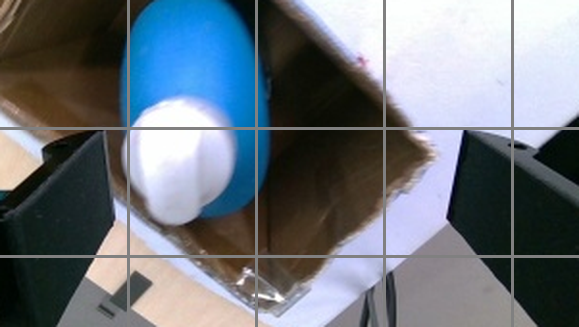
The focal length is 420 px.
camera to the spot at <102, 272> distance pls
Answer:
37.3 cm.
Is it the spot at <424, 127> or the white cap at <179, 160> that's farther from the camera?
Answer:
The spot at <424, 127>.
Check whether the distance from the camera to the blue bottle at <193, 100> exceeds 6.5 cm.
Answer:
Yes.
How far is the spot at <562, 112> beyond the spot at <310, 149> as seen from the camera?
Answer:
5.0 cm.
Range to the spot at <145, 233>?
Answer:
35.5 cm.
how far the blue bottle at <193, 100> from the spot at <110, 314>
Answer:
127.9 cm.
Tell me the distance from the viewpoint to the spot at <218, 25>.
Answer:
14.0 cm.
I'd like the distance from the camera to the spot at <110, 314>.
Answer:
120.2 cm.
